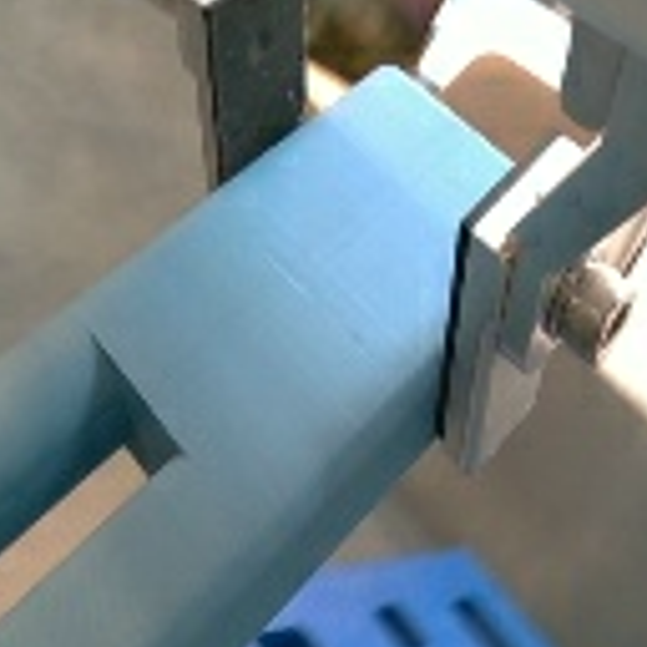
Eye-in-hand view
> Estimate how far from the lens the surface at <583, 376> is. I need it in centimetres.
The surface at <583, 376> sits about 53.9 cm away.
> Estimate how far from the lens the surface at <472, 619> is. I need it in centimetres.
The surface at <472, 619> sits about 41.5 cm away.
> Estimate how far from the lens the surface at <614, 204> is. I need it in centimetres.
The surface at <614, 204> sits about 15.9 cm away.
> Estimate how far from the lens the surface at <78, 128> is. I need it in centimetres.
The surface at <78, 128> sits about 46.5 cm away.
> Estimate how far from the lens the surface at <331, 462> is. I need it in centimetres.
The surface at <331, 462> sits about 16.7 cm away.
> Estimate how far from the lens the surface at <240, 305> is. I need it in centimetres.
The surface at <240, 305> sits about 18.7 cm away.
